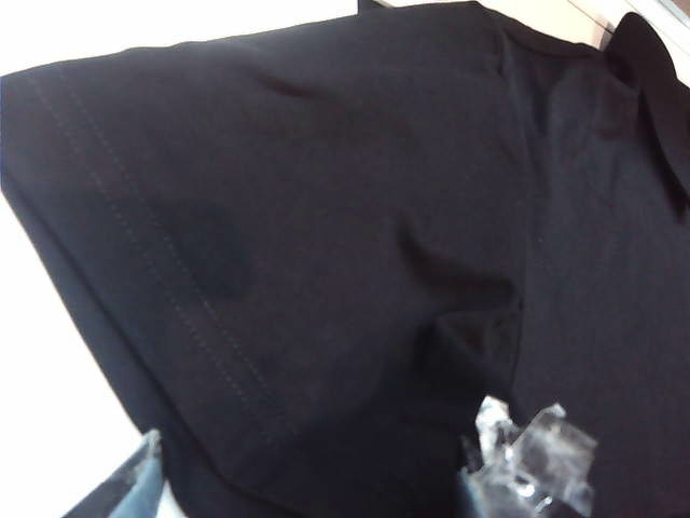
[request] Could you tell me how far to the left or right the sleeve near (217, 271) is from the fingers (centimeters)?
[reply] 2.5 cm to the left
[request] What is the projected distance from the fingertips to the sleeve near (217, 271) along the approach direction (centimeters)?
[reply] Around 3.9 cm
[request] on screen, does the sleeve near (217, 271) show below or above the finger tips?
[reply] Above
